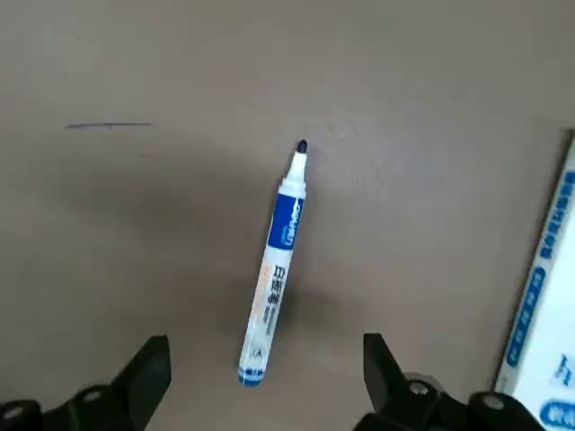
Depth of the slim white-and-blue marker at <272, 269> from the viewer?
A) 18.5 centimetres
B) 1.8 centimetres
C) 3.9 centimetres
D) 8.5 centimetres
A)
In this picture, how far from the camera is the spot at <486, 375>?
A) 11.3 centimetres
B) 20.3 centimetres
B)
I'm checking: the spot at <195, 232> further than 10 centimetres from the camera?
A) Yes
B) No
A)
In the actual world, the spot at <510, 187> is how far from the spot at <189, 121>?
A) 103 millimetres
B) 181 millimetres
B)
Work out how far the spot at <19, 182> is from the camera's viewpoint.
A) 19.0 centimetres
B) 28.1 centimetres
A)
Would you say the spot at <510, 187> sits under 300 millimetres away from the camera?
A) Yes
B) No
A)
